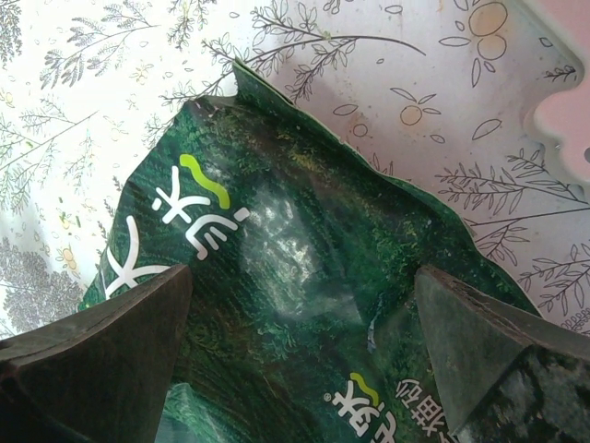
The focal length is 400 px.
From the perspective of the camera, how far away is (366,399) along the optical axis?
138mm

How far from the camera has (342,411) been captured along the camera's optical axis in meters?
0.14

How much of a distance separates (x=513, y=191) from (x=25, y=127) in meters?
0.31

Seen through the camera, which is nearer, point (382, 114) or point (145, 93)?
point (382, 114)

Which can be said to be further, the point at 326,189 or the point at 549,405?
the point at 326,189

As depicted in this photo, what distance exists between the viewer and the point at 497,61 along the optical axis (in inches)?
5.68

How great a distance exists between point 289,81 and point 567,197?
0.12 metres

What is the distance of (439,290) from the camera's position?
0.401ft

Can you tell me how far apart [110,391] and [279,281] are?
0.07 m

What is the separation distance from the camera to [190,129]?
143mm

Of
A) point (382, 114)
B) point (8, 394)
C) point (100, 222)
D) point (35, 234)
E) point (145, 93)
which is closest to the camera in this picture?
point (8, 394)

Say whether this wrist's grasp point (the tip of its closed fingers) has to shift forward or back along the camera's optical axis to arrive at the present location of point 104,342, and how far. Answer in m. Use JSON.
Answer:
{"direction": "back", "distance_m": 0.062}

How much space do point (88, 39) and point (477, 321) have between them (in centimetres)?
25.6

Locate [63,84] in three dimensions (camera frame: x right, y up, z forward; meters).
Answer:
(-0.148, 0.087, 0.256)

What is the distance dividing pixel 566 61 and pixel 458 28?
0.04 metres

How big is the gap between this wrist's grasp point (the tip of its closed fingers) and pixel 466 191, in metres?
0.07

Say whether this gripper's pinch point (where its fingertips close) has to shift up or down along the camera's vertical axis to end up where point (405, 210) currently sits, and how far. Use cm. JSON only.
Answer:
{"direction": "up", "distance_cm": 2.4}

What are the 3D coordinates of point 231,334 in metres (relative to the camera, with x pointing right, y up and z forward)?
(-0.023, -0.041, 0.145)

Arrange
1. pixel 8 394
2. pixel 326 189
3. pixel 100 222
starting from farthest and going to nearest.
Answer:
1. pixel 100 222
2. pixel 326 189
3. pixel 8 394

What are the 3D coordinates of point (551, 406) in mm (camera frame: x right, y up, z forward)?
(44, -32, 66)

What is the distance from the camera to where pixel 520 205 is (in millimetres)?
151

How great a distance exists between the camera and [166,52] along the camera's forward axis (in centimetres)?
21.3

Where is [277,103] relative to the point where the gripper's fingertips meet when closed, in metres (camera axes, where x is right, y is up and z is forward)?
(-0.009, 0.064, 0.002)

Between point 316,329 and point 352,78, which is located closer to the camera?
point 316,329

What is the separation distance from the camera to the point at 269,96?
15.2cm

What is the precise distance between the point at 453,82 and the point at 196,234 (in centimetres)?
11.3

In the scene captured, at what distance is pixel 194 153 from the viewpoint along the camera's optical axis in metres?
0.14
